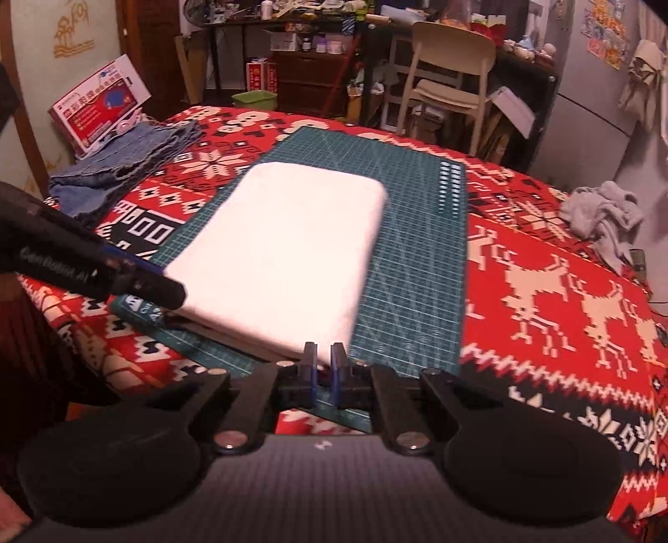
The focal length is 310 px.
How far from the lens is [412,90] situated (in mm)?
1110

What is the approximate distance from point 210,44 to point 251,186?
7.764 feet

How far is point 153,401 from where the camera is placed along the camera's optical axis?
66mm

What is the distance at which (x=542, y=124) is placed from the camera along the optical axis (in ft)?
3.651

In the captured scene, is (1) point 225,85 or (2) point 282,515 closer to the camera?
(2) point 282,515

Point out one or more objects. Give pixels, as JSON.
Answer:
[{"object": "crumpled grey garment", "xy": [606, 217]}]

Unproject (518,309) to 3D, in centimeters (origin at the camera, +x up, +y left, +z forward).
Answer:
(-3.5, -19.5, 26.1)

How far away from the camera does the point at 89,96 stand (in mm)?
1023

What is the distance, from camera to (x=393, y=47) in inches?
58.02

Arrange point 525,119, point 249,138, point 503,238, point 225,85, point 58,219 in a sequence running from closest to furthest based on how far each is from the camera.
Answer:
1. point 58,219
2. point 503,238
3. point 249,138
4. point 525,119
5. point 225,85

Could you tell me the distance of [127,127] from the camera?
1.256 metres

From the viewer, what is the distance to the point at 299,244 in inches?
9.68

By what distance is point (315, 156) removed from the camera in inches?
17.51

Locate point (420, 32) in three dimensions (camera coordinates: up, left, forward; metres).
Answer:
(0.936, -0.384, 0.888)

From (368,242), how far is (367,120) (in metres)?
1.616

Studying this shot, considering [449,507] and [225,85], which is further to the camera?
[225,85]

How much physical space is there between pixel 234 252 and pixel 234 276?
25 millimetres

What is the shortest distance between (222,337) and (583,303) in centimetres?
38.2
